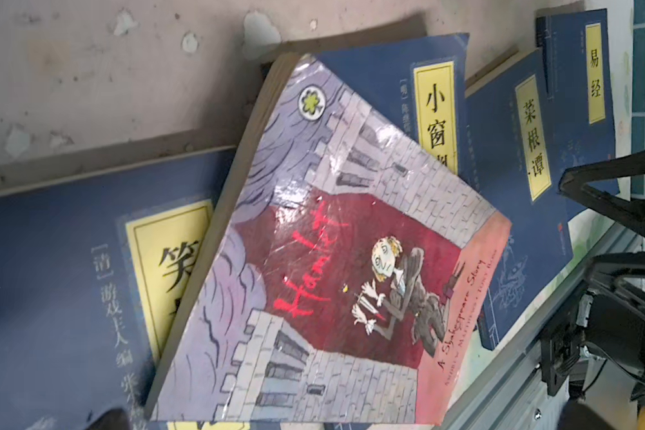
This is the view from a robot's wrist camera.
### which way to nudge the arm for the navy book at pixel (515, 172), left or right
Right.

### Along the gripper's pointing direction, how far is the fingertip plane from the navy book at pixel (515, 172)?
241 millimeters.

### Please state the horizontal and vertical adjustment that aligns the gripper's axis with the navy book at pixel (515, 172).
Right by 140 millimeters; down by 64 millimeters.

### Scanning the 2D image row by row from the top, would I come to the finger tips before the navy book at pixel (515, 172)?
No.

